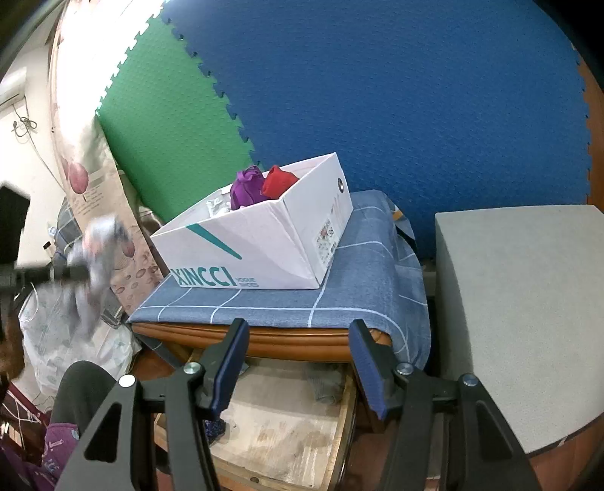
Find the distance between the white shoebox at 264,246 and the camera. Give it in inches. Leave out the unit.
10.0
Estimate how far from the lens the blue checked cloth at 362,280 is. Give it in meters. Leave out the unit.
0.250
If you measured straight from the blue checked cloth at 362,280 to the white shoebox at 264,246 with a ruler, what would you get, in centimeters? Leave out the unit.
11.5
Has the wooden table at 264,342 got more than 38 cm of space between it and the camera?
Nope.
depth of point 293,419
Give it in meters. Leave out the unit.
0.340
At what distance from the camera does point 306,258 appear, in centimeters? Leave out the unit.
24.8
